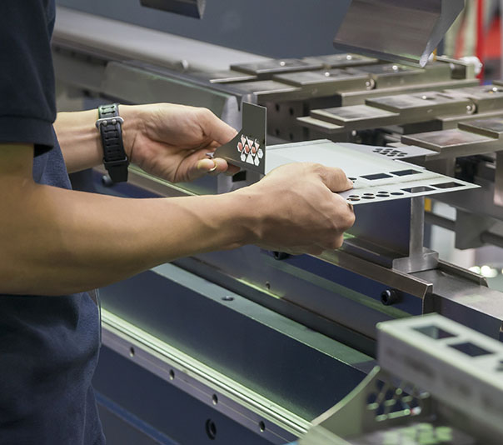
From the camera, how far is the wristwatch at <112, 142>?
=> about 1.45 meters
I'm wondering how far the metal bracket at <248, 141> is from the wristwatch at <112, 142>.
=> about 0.16 meters
